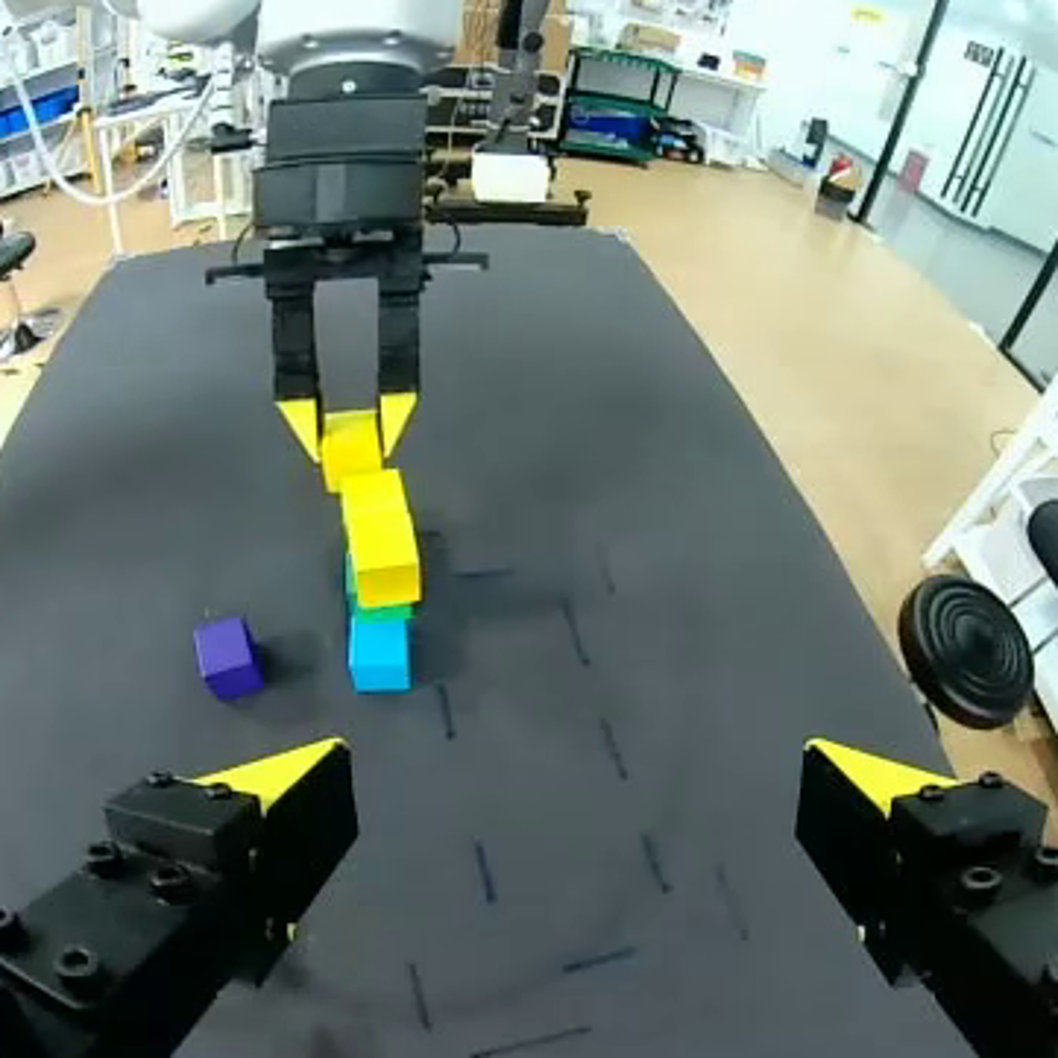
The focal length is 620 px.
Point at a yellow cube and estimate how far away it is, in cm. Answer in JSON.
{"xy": [382, 537], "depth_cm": 27.1}
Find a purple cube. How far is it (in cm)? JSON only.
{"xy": [224, 649], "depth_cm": 27.5}
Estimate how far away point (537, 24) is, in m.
1.75
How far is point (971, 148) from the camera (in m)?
2.85
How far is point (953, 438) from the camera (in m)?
2.07
